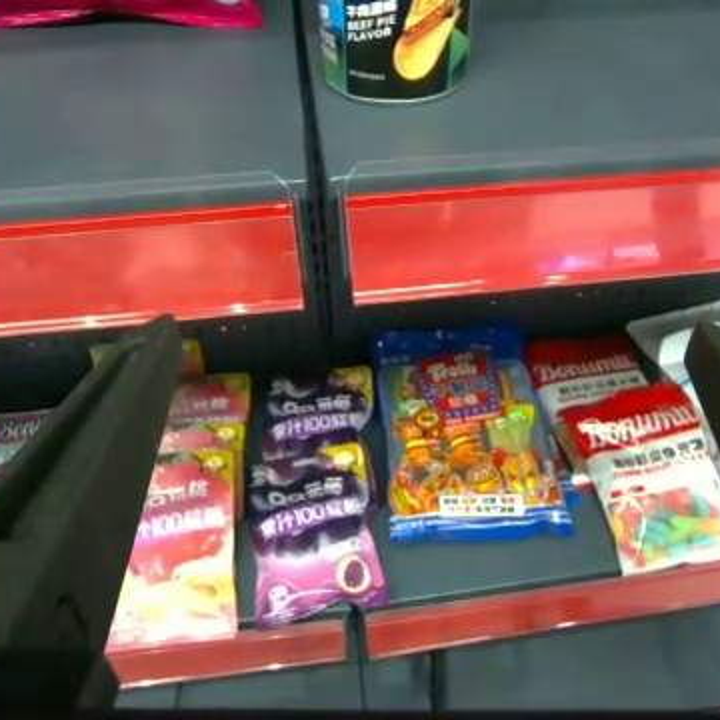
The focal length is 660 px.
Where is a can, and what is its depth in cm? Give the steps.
Position in the image: (397, 41)
Endpoints: (323, 52), (469, 52)
Span in the image = 469 − 323 = 146 px
True span ≈ 6.1 cm
Distance from the camera = focal length × true span / span in the image = 660 × 6.1 / 146 = 27.6 cm
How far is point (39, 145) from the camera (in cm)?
25.4
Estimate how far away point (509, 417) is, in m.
0.636
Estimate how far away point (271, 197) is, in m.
0.228
